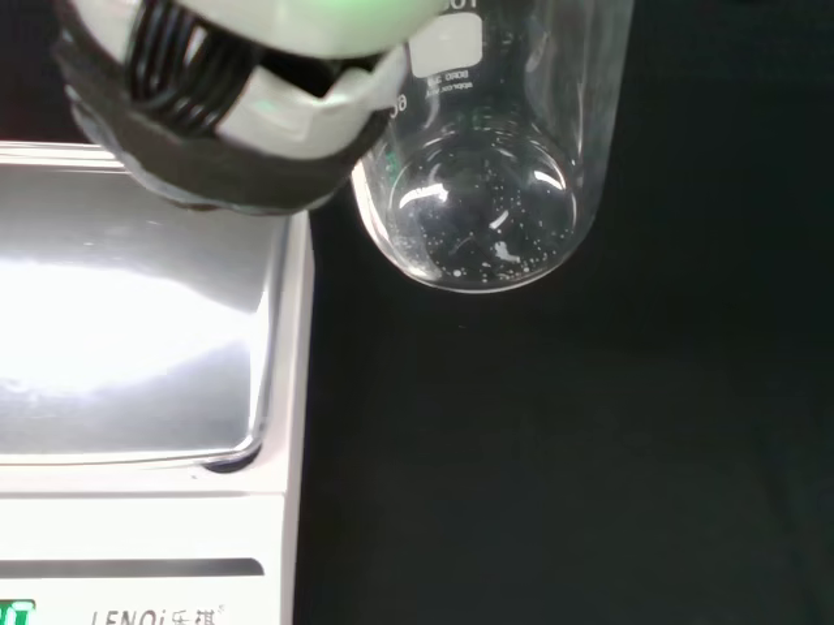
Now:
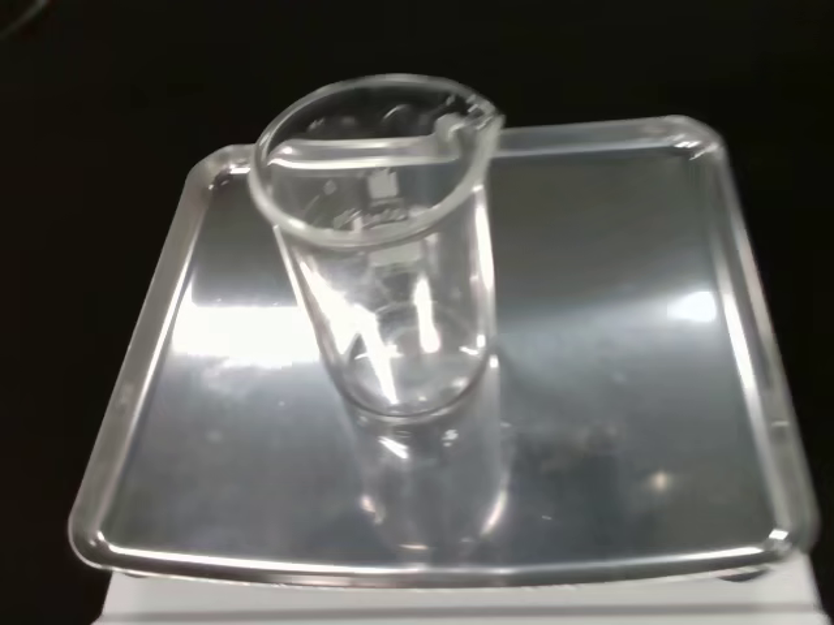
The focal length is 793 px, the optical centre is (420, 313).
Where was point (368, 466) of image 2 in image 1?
out of view
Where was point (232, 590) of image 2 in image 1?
out of view
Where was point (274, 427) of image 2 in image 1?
out of view
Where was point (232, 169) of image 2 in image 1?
out of view
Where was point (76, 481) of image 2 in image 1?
out of view
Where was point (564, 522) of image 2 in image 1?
[107, 429]
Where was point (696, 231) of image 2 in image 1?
[268, 233]
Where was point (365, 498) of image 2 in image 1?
out of view
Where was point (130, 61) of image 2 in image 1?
out of view
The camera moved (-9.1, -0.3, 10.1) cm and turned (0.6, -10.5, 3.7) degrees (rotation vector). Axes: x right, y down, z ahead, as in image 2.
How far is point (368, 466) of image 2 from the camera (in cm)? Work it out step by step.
Same point in image 1: out of view, so can't triangulate
Estimated depth ≈ 21.6 cm
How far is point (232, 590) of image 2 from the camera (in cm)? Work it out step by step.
Same point in image 1: out of view, so can't triangulate
Estimated depth ≈ 20.9 cm
